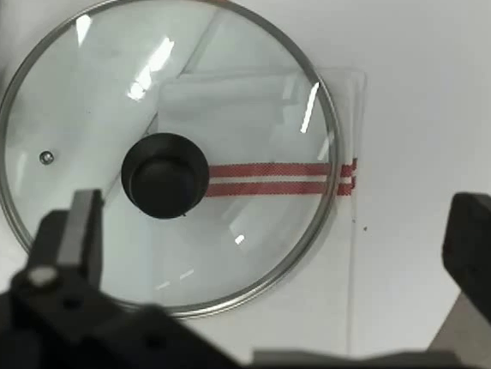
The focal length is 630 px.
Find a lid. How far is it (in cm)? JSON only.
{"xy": [165, 175], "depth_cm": 40.6}
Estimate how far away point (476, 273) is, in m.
0.147
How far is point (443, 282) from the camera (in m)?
0.484
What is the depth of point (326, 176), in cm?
46.3
